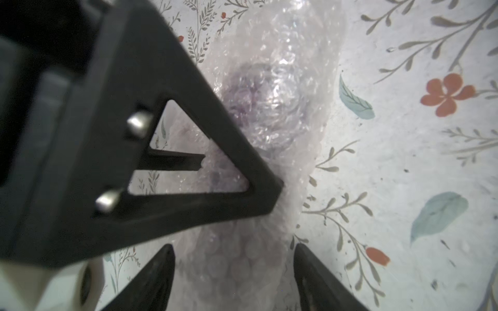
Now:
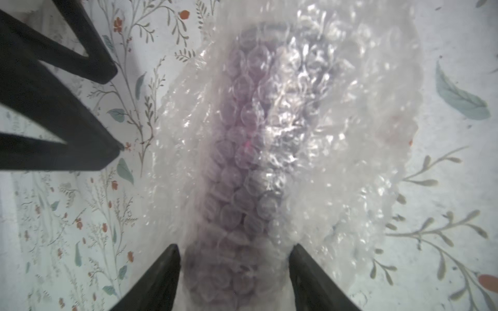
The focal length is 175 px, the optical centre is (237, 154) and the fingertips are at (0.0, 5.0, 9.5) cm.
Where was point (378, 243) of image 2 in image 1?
[296, 220]
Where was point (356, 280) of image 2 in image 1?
[282, 252]
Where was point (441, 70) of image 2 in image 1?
[342, 80]
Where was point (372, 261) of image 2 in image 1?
[292, 235]
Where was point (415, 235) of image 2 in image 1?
[322, 212]
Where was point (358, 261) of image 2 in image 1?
[284, 236]
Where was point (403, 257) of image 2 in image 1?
[313, 231]
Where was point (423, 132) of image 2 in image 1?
[329, 128]
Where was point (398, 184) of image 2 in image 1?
[312, 170]
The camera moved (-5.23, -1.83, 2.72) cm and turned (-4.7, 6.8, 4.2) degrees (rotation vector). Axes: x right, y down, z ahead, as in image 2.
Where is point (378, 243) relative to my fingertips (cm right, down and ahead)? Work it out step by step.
Match in image 1: (296, 220)
Lens distortion: small
Corrected for the turn = (296, 220) rotated by (4.7, -6.8, -4.2) degrees = (276, 199)
Shift in x = 276 - 378 = -102 px
Pixels from centre = 276 - 237 = 39 px
Depth = (focal length × move right - pixels from centre × move ahead) / shift = (175 × (-5.23) - 39 × 2.72) / (-102) = (-915.25 - 106.08) / (-102) = -1021.33 / (-102) = 10.0 cm
Right of the camera ≈ 8.1 cm
Down from the camera ≈ 4.8 cm
From the fingertips = (right, down, depth) - fingertips = (8.1, 4.8, 10.0) - (0.0, 5.0, 9.5) = (8.1, -0.2, 0.5) cm
Between the fingers? no
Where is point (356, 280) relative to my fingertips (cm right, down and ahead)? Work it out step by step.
Match in image 1: (282, 252)
Lens distortion: small
Corrected for the turn = (282, 252) rotated by (4.7, -6.8, -4.2) degrees = (265, 229)
Shift in x = 265 - 356 = -91 px
Pixels from centre = 265 - 237 = 28 px
Depth = (focal length × move right - pixels from centre × move ahead) / shift = (175 × (-5.23) - 28 × 2.72) / (-91) = (-915.25 - 76.16) / (-91) = -991.41 / (-91) = 10.9 cm
Right of the camera ≈ 7.5 cm
Down from the camera ≈ 7.4 cm
From the fingertips = (right, down, depth) - fingertips = (7.5, 7.4, 10.9) - (0.0, 5.0, 9.5) = (7.5, 2.4, 1.4) cm
Between the fingers? no
